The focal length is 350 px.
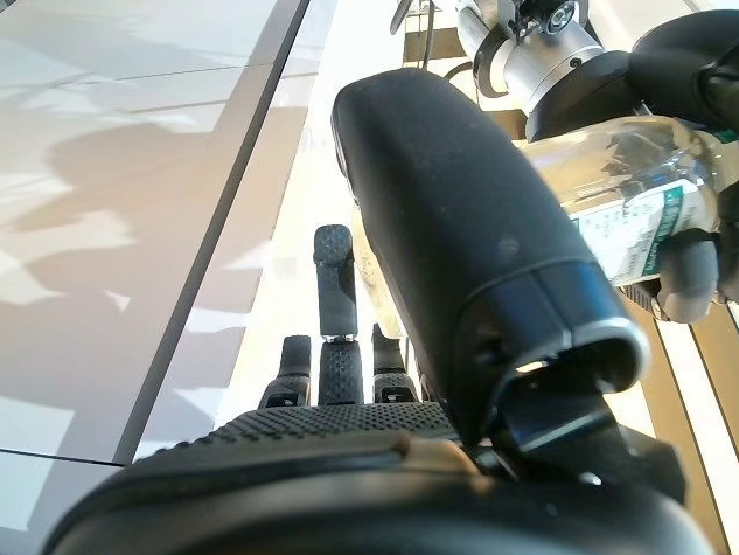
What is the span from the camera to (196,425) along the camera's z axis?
0.203 meters

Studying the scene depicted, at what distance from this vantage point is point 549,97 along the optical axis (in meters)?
0.202

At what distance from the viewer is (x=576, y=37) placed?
0.192 m

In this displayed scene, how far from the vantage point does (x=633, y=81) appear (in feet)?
0.571

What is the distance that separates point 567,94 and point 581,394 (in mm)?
199

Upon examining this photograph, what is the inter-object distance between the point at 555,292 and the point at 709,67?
14.9 centimetres

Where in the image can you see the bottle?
(628, 192)

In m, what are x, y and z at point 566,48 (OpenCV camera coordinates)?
(0.108, -0.125, 0.193)

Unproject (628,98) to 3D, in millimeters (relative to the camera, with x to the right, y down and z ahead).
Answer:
(130, -90, 178)

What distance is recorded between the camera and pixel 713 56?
12.6 cm

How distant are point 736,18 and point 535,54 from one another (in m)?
0.095

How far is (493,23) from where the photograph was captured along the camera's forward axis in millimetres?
220

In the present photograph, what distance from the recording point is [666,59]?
148 mm

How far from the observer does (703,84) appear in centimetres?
13.3
